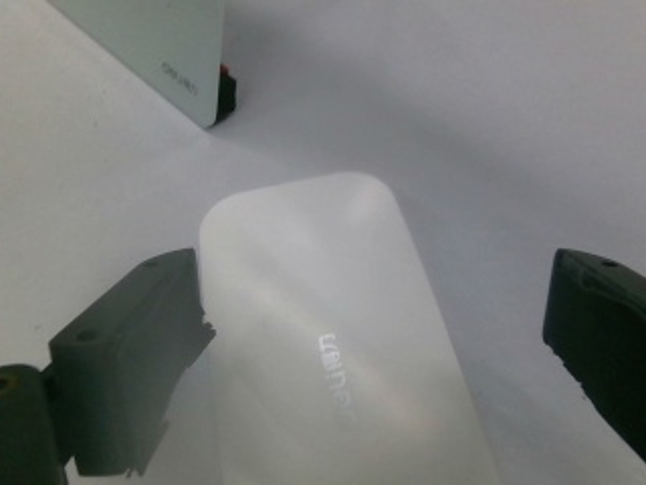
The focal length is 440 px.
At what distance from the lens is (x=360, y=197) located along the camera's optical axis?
5.62 inches

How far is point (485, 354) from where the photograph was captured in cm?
13.7

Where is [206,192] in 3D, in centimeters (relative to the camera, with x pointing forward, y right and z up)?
(16.6, -4.3, 1.9)

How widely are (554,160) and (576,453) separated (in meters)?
0.106

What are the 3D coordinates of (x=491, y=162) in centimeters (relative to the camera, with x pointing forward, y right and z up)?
(17.1, 6.7, 3.1)

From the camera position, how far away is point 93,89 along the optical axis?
192mm

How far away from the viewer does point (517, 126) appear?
17.9 cm

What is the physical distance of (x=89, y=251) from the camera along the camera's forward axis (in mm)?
156

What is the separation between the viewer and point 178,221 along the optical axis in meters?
0.161

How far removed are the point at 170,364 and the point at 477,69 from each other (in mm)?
180

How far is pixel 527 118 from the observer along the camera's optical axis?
0.181 meters

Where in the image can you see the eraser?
[332, 334]

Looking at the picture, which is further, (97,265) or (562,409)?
(97,265)

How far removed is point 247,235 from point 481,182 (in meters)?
0.091

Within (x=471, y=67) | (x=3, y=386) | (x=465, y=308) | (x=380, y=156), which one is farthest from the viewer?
(x=471, y=67)

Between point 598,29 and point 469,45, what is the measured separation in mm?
65

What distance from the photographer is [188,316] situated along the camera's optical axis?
0.091 metres

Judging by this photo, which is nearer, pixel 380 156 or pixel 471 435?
pixel 471 435
